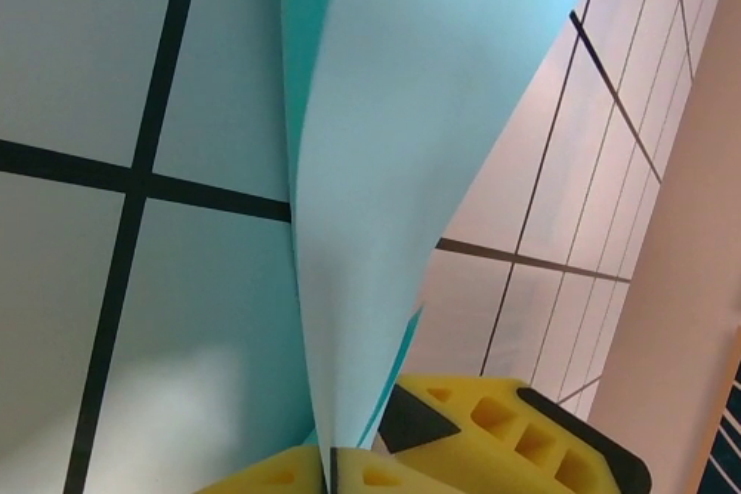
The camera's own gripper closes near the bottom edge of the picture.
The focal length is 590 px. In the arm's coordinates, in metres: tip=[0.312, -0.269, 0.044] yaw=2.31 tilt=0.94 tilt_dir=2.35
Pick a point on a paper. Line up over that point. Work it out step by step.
Paper: at (413, 127)
Going straight down, the gripper lands at: (183, 397)
Gap right in the image ≈ 0.056 m
Gap up in the image ≈ 0.044 m
Image right, in the arm's axes = (cos(yaw), sin(yaw)) = (cos(2.31), sin(2.31)) = (-0.674, 0.739)
Image up, in the arm's axes = (-sin(yaw), cos(yaw)) = (-0.739, -0.674)
Move = gap right * image right + gap up * image up = 0.056 * (-0.674, 0.739) + 0.044 * (-0.739, -0.674) = (-0.070, 0.012) m
Goal = tip + move = (0.312, -0.269) + (-0.070, 0.012) = (0.242, -0.257) m
Length of the move = sqrt((-0.070)^2 + 0.012^2) = 0.071 m
Lined up before moving (within 0.02 m)? 0.071 >= 0.02, so no
